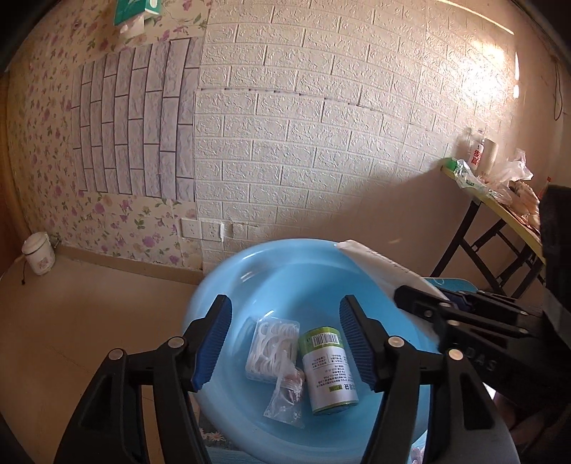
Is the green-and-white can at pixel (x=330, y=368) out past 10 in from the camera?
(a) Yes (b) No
b
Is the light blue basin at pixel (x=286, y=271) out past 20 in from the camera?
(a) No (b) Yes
a
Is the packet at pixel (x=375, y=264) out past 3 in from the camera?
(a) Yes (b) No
a
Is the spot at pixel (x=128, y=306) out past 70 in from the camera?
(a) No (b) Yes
a
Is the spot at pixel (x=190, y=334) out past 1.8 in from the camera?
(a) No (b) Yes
b
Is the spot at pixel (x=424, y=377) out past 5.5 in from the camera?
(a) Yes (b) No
b
